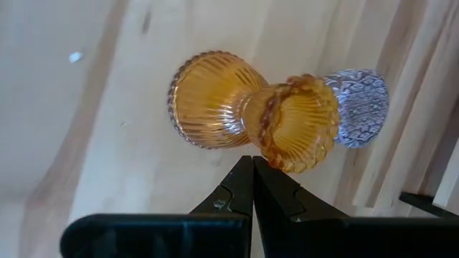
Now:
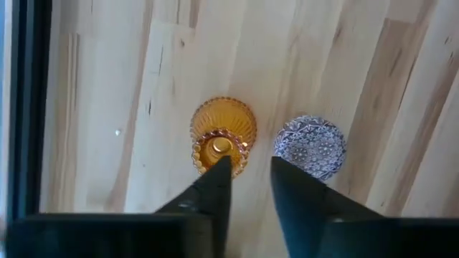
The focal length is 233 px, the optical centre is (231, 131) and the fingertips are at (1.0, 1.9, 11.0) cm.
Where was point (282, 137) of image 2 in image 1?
[342, 88]
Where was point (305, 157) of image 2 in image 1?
[358, 115]
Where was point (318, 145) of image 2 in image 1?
[371, 101]
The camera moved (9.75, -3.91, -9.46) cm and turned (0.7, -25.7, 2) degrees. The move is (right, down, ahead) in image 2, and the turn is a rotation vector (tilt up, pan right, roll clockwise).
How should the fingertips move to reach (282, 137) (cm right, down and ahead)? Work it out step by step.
Match in image 1: (342, 88)
Lens distortion: small
With the camera's turn undone = (342, 88) rotated by (-0.7, 25.7, -2) degrees = (517, 65)
Shift in x = 517 - 282 = 235 px
Pixels from centre = 517 - 231 = 286 px
Depth = (focal length * move right - pixels from centre * move ahead) / shift = (233 * 9.75 - 286 * (-9.46)) / 235 = (2271.75 - (-2705.56)) / 235 = 4977.31 / 235 = 21.2 cm
Right of the camera = (x - centre x) * depth / focal length = (282 - 231) * 21.2 / 233 = 4.6 cm
Down from the camera = (y - centre y) * depth / focal length = (137 - 131) * 21.2 / 233 = 0.5 cm
Offset = (right, down, depth) - fingertips = (4.6, 0.5, 21.2) - (1.0, 1.9, 11.0) = (3.6, -1.4, 10.2) cm
Is that point where the fingertips would close? no
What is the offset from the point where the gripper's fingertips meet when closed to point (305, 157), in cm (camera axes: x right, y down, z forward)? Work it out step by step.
Match in image 1: (358, 115)
Lens distortion: small
With the camera's turn undone = (358, 115) rotated by (-0.7, 25.7, -2) degrees = (554, 101)
Shift in x = 554 - 305 = 249 px
Pixels from centre = 554 - 231 = 323 px
Depth = (focal length * move right - pixels from centre * move ahead) / shift = (233 * 9.75 - 323 * (-9.46)) / 249 = (2271.75 - (-3055.58)) / 249 = 5327.33 / 249 = 21.4 cm
Right of the camera = (x - centre x) * depth / focal length = (305 - 231) * 21.4 / 233 = 6.8 cm
Down from the camera = (y - centre y) * depth / focal length = (157 - 131) * 21.4 / 233 = 2.4 cm
Offset = (right, down, depth) - fingertips = (6.8, 2.4, 21.4) - (1.0, 1.9, 11.0) = (5.8, 0.5, 10.4) cm
Is that point where the fingertips would close? no
